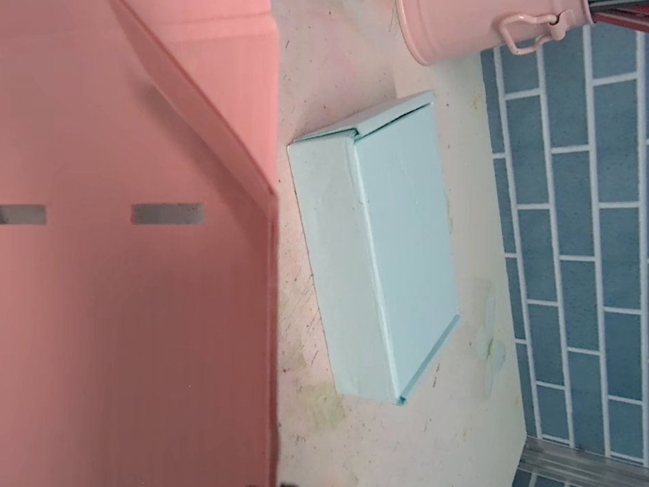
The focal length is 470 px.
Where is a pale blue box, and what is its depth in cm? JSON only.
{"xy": [367, 173], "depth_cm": 24.4}
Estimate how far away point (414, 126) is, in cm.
28.5
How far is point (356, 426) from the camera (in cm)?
32.1
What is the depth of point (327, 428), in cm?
29.3
